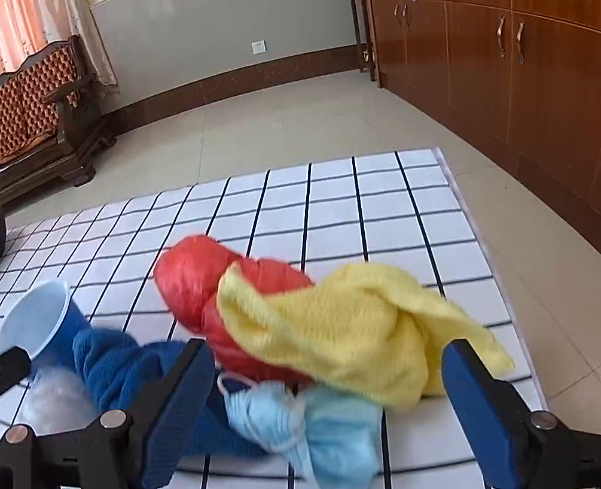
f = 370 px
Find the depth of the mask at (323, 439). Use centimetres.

I'd estimate 13.8 centimetres.

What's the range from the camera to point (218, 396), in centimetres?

Around 16.8 centimetres.

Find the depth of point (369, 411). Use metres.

Somewhere near 0.146 metres.

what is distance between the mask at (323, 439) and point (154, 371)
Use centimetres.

Around 9.2 centimetres, point to point.

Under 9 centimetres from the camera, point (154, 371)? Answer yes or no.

No.

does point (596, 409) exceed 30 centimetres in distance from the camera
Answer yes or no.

Yes.

